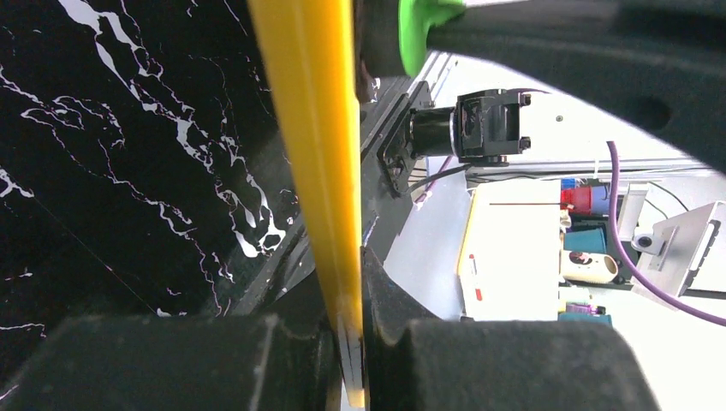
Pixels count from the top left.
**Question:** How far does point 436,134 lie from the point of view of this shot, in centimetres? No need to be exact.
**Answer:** From where the picture was taken, point 436,134 is about 46 cm away.

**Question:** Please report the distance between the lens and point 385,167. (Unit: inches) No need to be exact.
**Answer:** Looking through the camera, point 385,167 is about 17 in away.

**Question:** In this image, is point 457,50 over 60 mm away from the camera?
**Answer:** yes

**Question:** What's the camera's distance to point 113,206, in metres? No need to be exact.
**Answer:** The range from the camera to point 113,206 is 0.17 m.

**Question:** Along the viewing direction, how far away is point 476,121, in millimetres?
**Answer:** From the viewpoint of this photo, point 476,121 is 416 mm away.

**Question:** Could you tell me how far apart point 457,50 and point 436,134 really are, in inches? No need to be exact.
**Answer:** A string stretched from point 457,50 to point 436,134 would measure 14 in.

